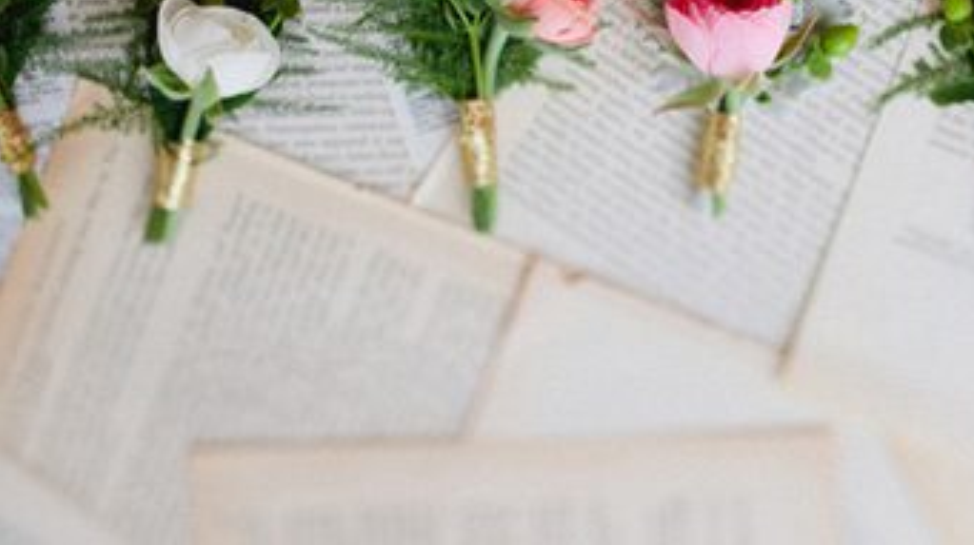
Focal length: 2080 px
range to the pink ranunculus flower at (729, 21) - 20.2 in
the wrapped stem at (481, 158) distance from viewpoint - 21.4 in
the spot at (284, 315) depth - 21.7 in
distance camera to the spot at (966, 29) - 21.3 in
distance between the pink ranunculus flower at (729, 21) and the wrapped stem at (481, 158) - 3.1 in
sensor-to-spot at (452, 258) distance - 21.7 in
distance from camera to the spot at (141, 252) - 21.6 in
